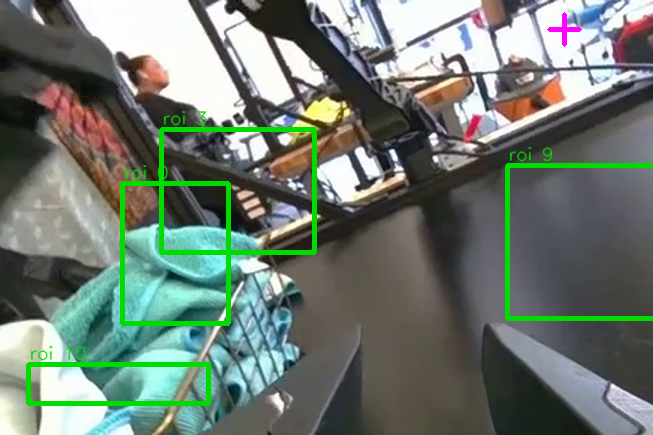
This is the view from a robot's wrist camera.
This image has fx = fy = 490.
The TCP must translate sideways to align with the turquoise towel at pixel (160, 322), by 15.7 cm left.
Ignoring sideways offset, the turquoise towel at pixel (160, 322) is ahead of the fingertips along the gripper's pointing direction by 17.8 cm.
